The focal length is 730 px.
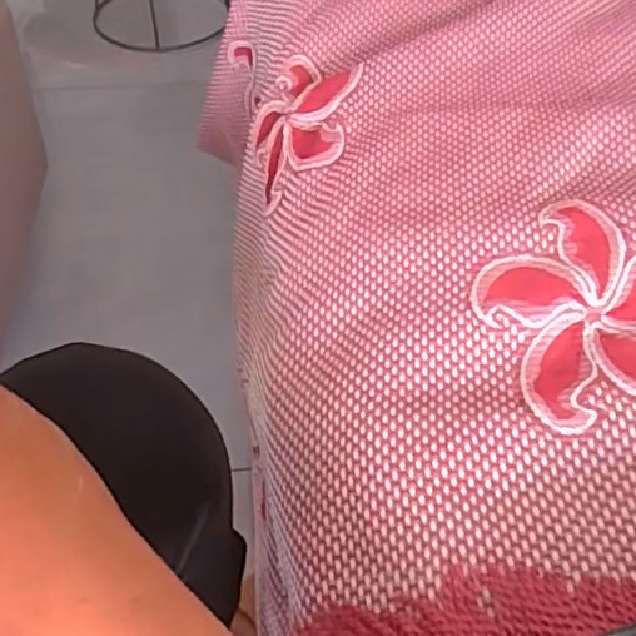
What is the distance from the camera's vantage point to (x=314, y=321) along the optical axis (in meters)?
0.46

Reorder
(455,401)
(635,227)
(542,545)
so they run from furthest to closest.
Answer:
(635,227), (455,401), (542,545)

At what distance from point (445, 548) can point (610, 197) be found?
257 mm

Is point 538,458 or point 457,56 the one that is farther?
point 457,56

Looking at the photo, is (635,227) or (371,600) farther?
(635,227)

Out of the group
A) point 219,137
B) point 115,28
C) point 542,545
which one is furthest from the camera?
point 115,28

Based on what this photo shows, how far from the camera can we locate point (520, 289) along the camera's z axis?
1.397ft

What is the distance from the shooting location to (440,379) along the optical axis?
0.40m

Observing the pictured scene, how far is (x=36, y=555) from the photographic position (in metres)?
0.26

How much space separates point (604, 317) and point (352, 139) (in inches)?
8.91

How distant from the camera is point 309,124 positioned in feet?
1.86

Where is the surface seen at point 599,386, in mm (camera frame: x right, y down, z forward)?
(146, 35, 380)

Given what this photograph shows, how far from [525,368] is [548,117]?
0.707 ft

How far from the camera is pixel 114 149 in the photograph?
130.9cm

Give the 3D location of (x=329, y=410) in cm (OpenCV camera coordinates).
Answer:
(0.7, 5.2, 40.9)

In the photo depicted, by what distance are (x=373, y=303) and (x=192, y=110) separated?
0.97 metres

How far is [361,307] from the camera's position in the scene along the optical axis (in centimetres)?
44.7

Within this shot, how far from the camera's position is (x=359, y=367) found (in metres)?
0.42

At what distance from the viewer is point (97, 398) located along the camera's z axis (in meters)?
0.38

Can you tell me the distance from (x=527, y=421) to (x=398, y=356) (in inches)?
3.13

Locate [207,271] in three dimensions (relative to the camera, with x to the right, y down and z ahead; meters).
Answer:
(-0.166, -0.071, 1.084)

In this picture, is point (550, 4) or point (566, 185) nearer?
point (566, 185)

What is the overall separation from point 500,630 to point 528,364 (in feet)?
0.47
